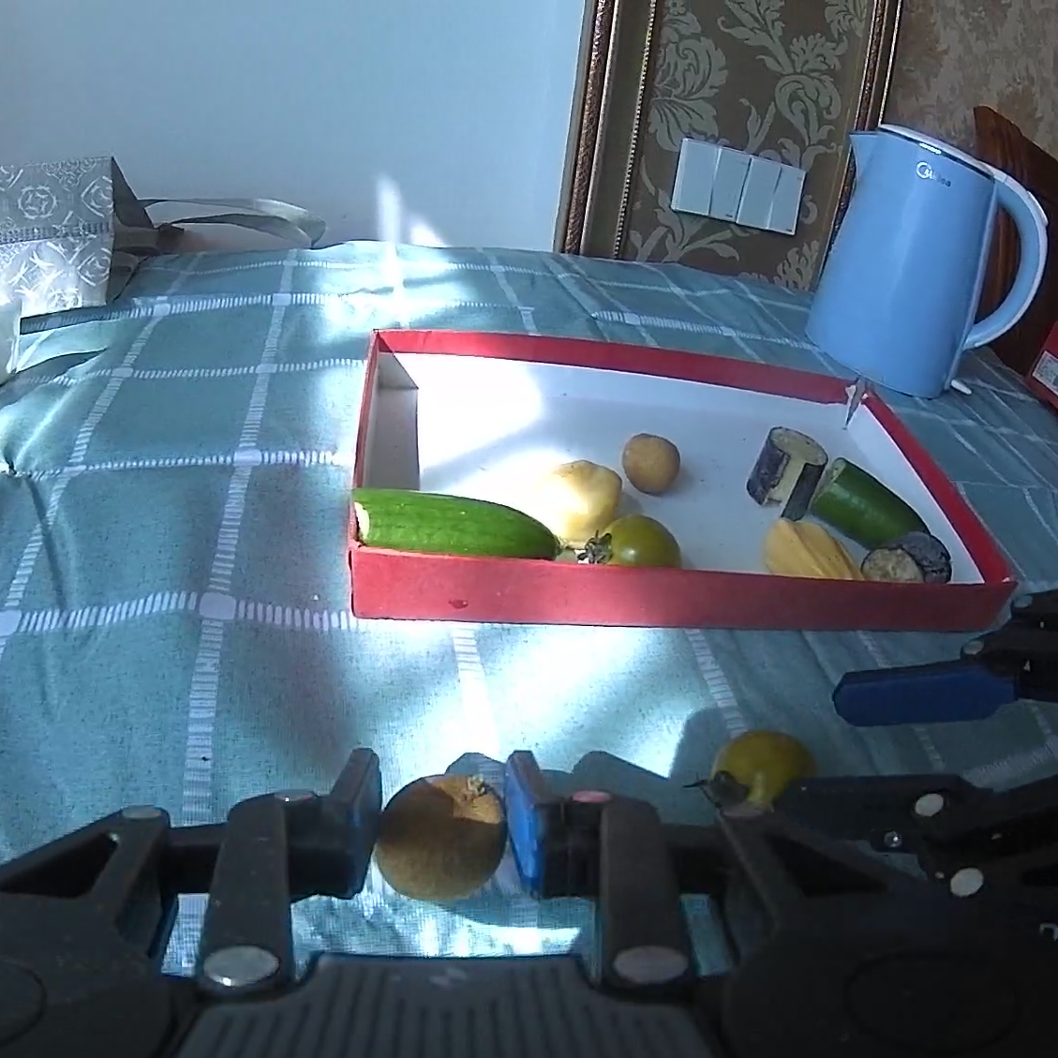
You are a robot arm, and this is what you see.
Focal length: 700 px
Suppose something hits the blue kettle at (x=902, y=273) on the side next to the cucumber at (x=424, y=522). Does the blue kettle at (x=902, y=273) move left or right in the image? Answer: Right
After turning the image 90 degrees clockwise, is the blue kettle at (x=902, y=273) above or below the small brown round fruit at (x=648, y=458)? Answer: Below
